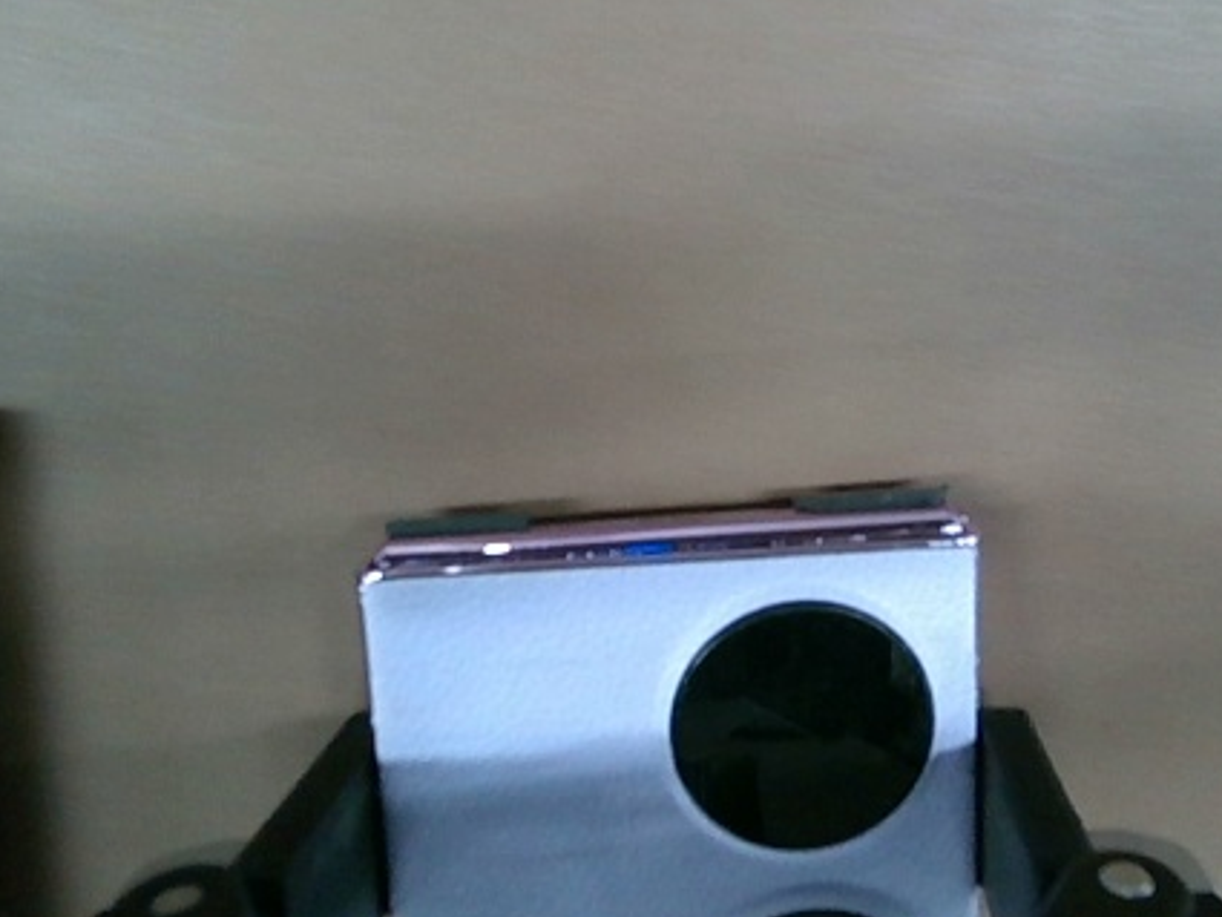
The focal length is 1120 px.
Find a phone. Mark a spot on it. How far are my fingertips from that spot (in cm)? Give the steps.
Where the fingertips would meet: pixel (692, 747), depth ≈ 16.4 cm
Phone: pixel (680, 731), depth ≈ 13.2 cm
Ahead = object depth − fingertip depth = 13.2 − 16.4 = -3.2 cm
Right of the fingertips ≈ 0.1 cm
Down from the fingertips ≈ -1.4 cm
Total distance = √(ahead² + right² + down²) = √((-3.2)² + 0.1² + (-1.4)²) = 3.5 cm
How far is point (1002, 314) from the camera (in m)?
0.145
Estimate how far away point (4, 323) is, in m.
0.134
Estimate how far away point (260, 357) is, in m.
0.137
